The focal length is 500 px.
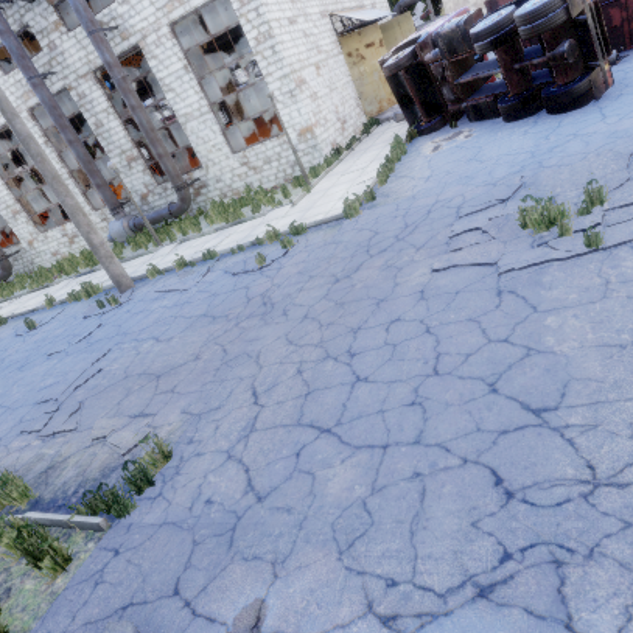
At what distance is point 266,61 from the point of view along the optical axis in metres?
19.0

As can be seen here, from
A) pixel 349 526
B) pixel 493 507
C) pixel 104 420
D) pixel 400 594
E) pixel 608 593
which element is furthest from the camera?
pixel 104 420

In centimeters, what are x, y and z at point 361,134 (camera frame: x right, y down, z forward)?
(219, -856, 2351)

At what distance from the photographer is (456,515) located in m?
3.75

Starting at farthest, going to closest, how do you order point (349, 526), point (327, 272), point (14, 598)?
point (327, 272) > point (14, 598) > point (349, 526)

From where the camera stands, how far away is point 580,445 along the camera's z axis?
3.79m

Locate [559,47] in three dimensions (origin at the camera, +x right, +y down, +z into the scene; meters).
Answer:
(6.00, -6.62, 11.97)

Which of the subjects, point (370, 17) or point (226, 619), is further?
point (370, 17)

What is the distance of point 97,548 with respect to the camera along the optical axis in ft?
17.5

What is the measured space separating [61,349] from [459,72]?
46.2 ft

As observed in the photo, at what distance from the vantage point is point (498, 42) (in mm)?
12846

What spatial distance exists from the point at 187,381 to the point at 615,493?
624 cm

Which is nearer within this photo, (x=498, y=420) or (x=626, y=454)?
(x=626, y=454)

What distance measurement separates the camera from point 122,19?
66.1 feet

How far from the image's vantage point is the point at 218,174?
73.4 feet

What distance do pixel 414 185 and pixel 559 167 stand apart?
3.85 m

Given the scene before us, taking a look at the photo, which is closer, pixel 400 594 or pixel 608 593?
pixel 608 593

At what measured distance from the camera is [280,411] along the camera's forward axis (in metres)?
6.10

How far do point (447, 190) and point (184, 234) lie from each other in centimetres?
1195

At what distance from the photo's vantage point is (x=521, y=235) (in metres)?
7.46

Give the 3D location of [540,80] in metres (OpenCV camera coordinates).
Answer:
(6.23, -6.53, 13.47)

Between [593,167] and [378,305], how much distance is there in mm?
4705

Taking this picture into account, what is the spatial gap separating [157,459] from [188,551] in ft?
5.34
